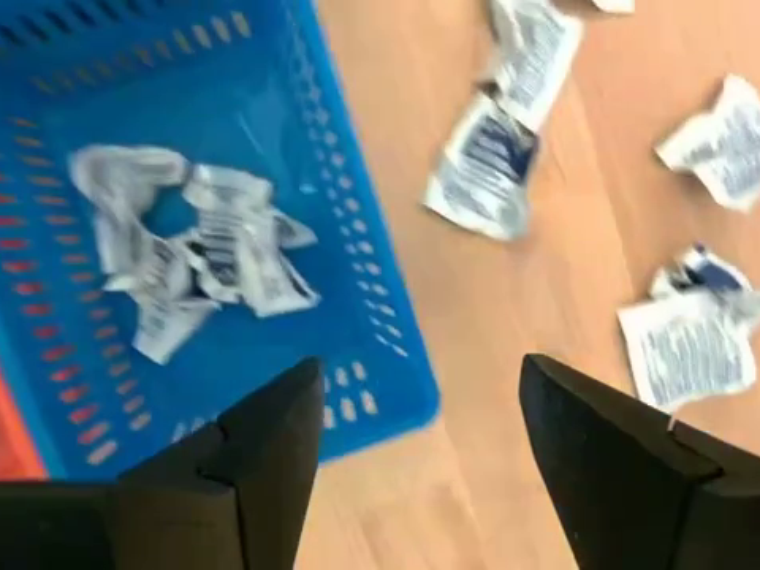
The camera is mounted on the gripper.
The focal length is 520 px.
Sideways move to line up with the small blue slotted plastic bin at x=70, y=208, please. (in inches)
5 to the left
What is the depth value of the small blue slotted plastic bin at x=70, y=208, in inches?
7
